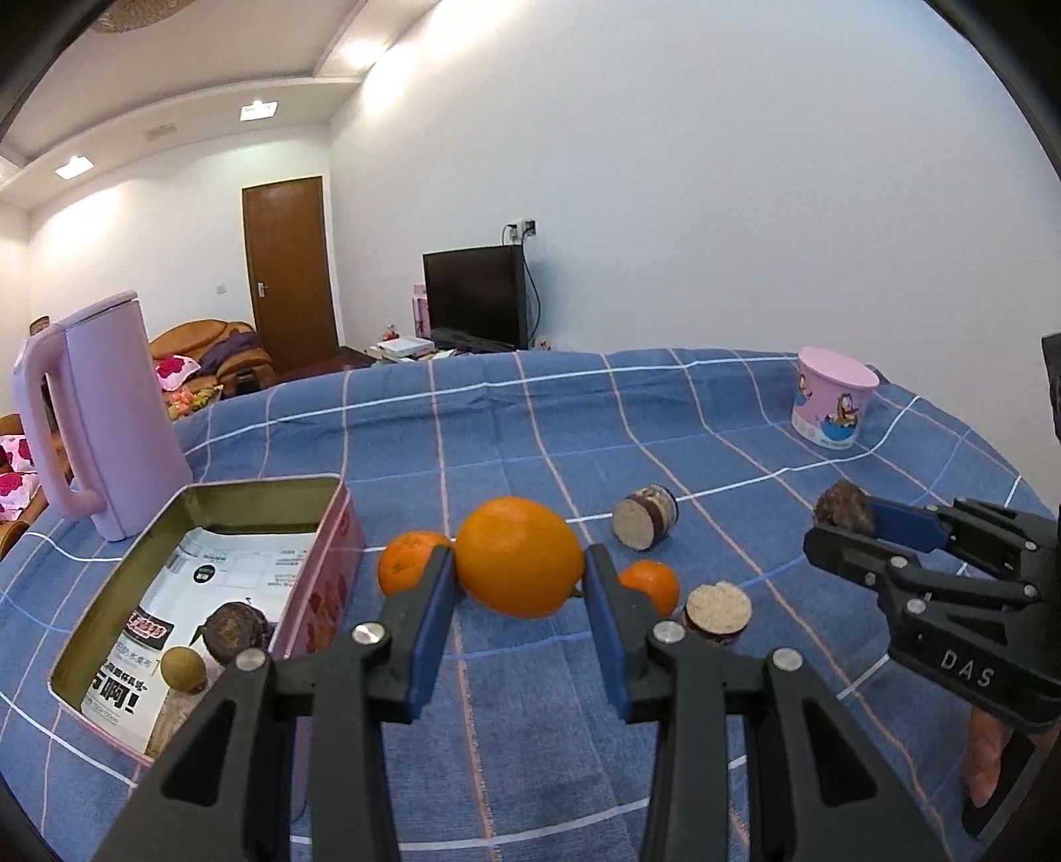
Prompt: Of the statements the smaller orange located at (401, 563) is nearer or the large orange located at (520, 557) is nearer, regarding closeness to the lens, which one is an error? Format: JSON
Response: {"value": "the smaller orange is nearer"}

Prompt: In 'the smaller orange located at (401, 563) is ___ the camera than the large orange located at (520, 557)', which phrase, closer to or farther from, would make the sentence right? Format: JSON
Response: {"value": "farther from"}

